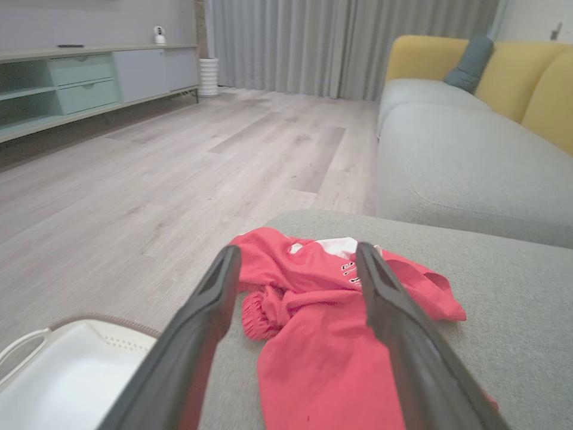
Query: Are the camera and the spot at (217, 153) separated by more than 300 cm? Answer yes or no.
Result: No
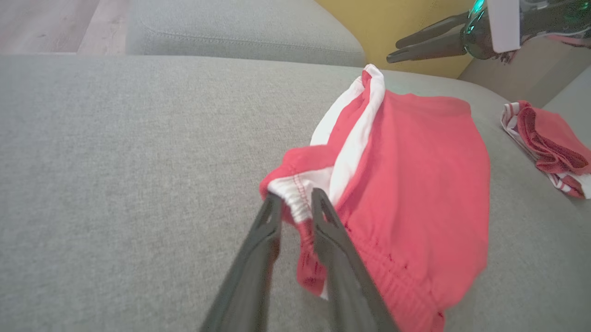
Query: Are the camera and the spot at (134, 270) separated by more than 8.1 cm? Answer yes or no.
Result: Yes
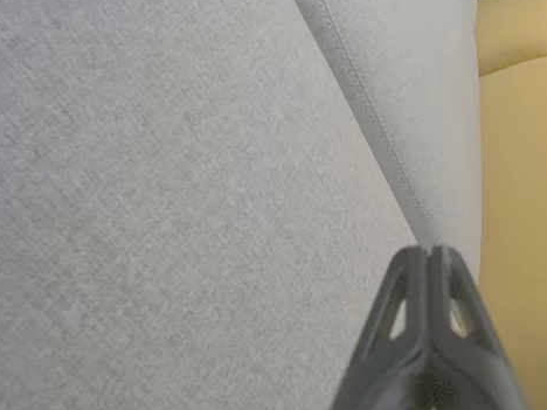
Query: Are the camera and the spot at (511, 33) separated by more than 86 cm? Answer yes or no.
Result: Yes
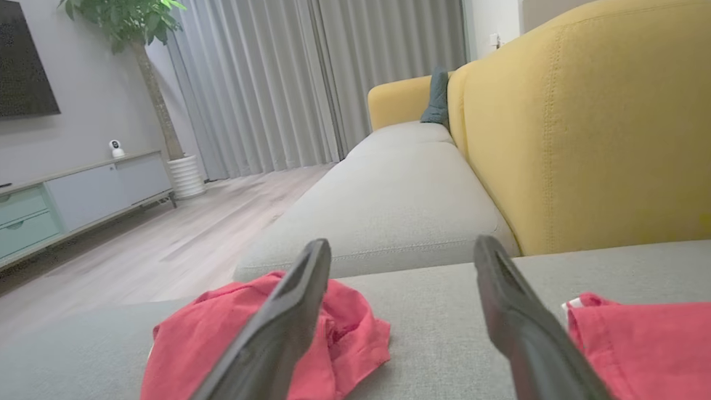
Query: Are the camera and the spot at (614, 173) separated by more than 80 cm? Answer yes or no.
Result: No
